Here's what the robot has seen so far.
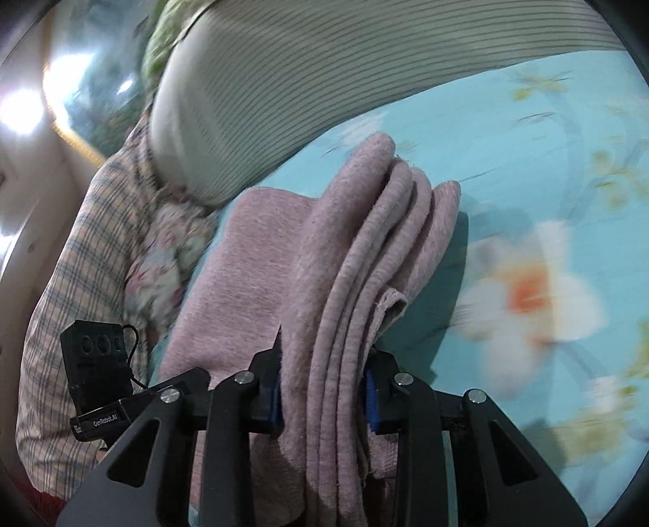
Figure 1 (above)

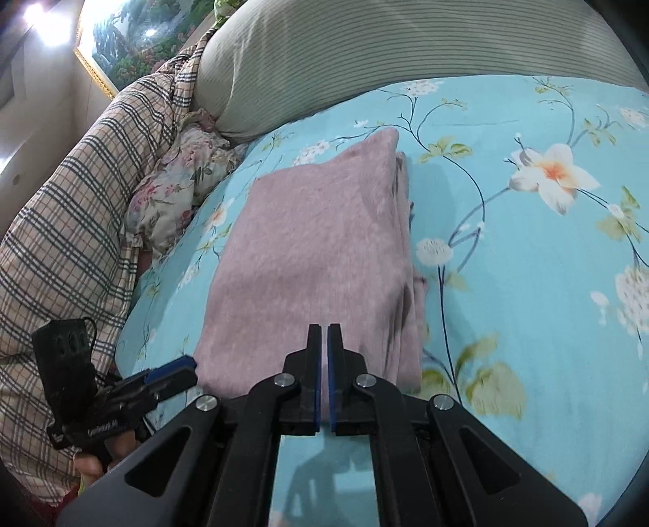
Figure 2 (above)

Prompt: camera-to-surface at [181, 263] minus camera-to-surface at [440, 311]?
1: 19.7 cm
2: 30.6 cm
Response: 2: 30.6 cm

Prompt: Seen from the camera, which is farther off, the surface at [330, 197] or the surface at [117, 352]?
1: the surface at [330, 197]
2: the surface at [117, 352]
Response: 2: the surface at [117, 352]

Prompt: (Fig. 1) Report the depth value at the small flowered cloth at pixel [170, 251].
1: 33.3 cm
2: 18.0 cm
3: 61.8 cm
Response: 3: 61.8 cm

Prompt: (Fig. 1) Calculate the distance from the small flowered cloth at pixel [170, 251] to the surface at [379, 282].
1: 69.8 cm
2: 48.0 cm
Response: 1: 69.8 cm

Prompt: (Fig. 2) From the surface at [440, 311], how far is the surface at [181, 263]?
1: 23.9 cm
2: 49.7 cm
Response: 2: 49.7 cm

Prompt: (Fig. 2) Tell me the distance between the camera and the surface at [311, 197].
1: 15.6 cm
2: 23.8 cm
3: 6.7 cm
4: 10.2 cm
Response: 2: 23.8 cm

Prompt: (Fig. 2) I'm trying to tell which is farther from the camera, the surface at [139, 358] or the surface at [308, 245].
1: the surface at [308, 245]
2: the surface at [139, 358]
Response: 2: the surface at [139, 358]

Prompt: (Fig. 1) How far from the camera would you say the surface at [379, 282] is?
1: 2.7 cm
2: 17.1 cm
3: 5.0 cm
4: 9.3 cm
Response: 4: 9.3 cm

